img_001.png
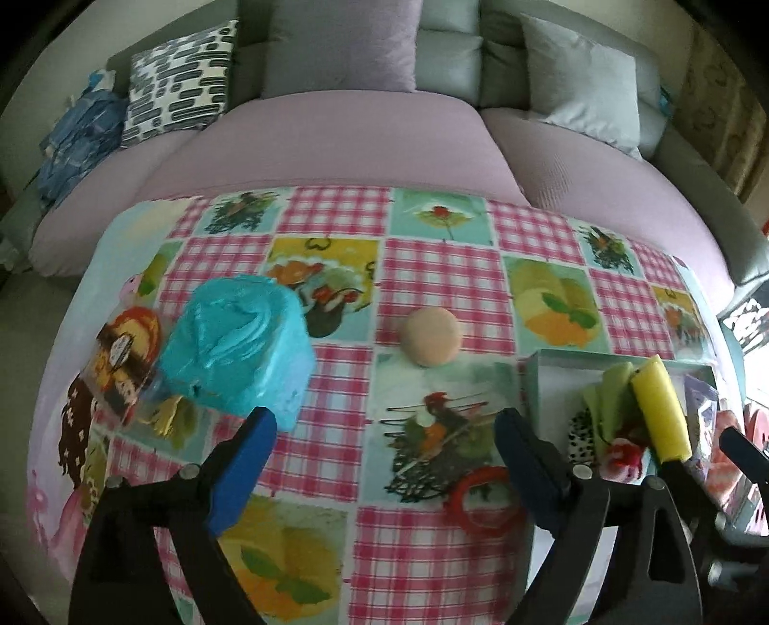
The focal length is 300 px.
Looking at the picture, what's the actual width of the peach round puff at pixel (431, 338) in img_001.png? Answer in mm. 53
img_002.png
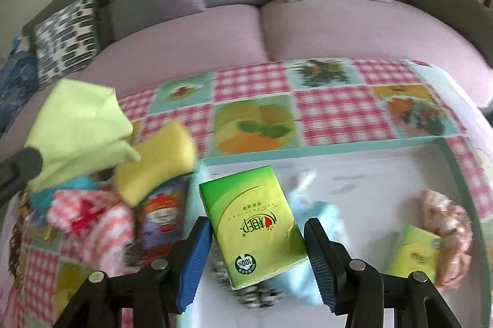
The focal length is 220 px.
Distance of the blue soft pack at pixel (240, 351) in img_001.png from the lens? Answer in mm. 140
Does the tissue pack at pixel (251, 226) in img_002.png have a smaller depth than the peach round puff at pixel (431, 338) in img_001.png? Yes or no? yes
